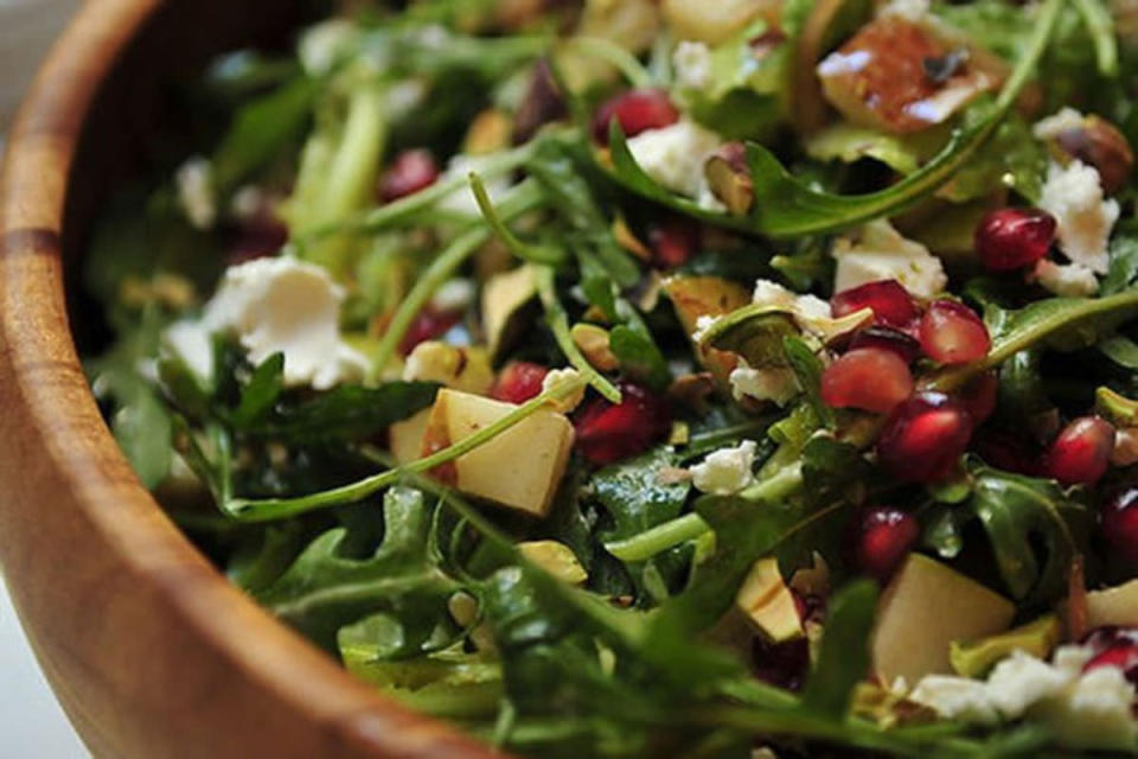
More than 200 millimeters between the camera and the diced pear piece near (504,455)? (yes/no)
Yes.
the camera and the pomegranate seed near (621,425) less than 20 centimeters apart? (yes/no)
No.
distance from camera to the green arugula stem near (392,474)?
23.3 centimeters.
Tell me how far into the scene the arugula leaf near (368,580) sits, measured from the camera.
22.7 centimeters.
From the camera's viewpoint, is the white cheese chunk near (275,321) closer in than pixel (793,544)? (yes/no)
No.
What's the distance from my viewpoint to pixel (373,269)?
28.5 centimeters.
